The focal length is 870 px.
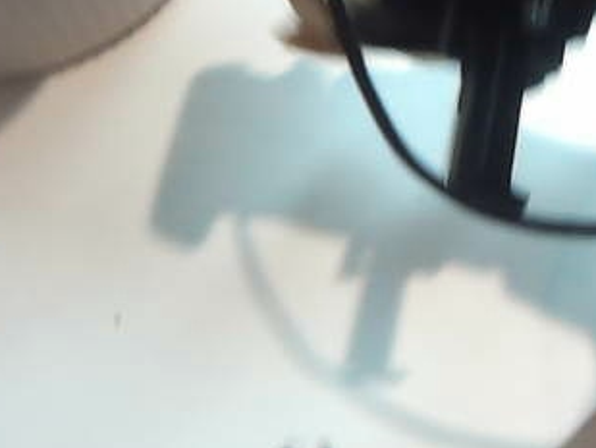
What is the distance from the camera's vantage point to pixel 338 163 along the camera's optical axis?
365 millimetres

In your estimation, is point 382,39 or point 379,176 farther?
point 379,176

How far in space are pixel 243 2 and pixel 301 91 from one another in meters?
0.06

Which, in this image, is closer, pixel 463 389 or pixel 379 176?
pixel 463 389

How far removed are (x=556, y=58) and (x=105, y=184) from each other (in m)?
0.21

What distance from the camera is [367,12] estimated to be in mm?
254

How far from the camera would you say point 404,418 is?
322 mm

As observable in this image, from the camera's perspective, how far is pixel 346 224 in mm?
354

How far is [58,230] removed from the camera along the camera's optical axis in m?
0.37

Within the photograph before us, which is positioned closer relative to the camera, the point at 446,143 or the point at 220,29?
the point at 446,143

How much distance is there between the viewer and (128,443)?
0.33 metres

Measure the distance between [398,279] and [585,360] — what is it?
7.6 centimetres

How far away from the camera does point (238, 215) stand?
14.21 inches

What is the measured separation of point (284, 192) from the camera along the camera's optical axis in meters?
0.36

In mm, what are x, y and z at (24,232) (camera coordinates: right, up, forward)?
(-109, -3, 368)

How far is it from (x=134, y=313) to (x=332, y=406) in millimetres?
85

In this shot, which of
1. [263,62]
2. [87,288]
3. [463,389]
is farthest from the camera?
[263,62]

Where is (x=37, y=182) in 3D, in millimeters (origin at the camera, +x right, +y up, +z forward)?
(-107, 18, 377)

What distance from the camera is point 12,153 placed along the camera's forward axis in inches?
15.10

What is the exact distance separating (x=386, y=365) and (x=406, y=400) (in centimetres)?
1.4

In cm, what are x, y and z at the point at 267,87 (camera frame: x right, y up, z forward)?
(-1.4, 6.0, 38.3)

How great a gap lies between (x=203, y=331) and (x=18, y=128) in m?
0.12

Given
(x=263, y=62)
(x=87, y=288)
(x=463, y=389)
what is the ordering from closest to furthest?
(x=463, y=389), (x=87, y=288), (x=263, y=62)
